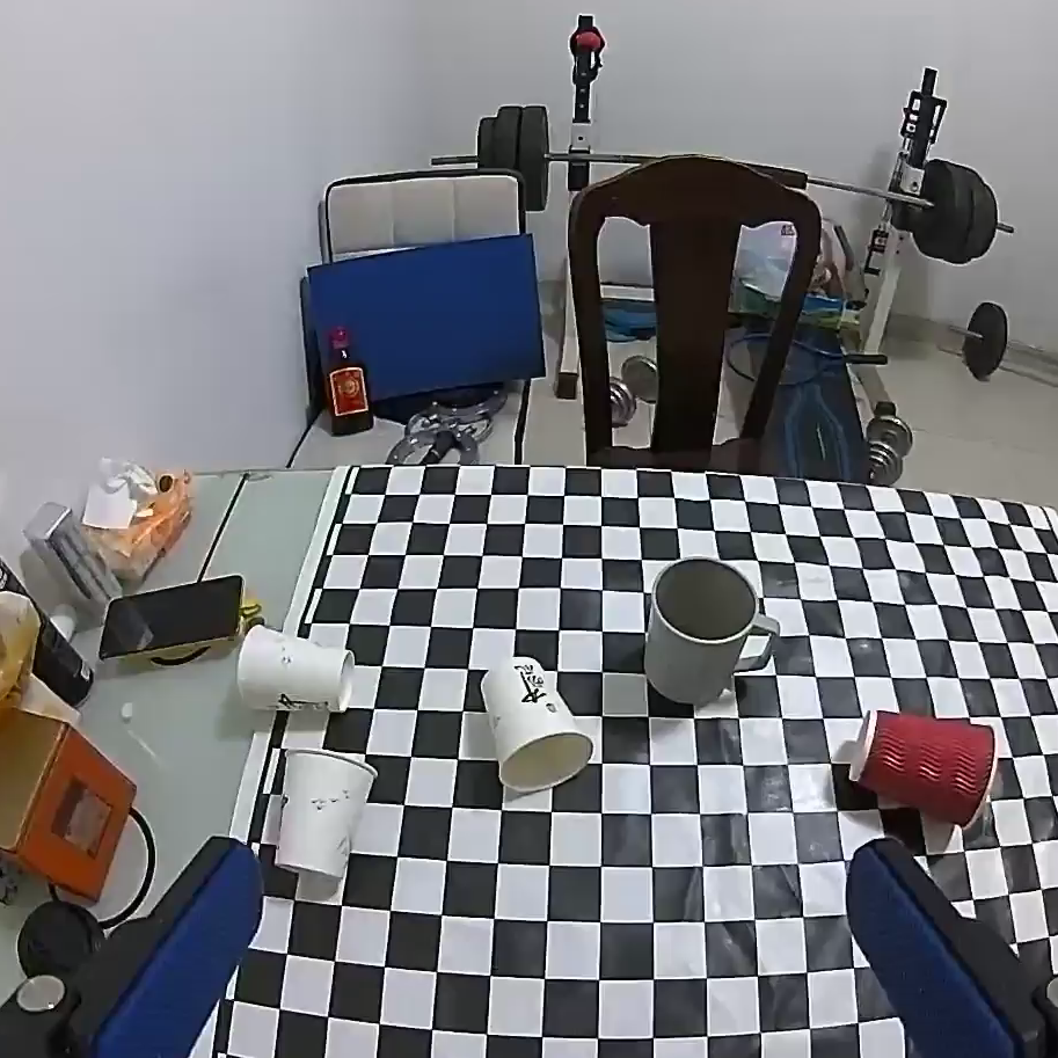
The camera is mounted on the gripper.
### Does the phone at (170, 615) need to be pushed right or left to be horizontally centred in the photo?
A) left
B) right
B

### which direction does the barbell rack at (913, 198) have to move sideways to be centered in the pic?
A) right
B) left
B

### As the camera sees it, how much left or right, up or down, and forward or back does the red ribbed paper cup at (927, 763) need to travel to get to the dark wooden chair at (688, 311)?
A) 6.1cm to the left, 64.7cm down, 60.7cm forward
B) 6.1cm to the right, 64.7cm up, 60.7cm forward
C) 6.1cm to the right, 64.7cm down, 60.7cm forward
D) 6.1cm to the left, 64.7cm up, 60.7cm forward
D

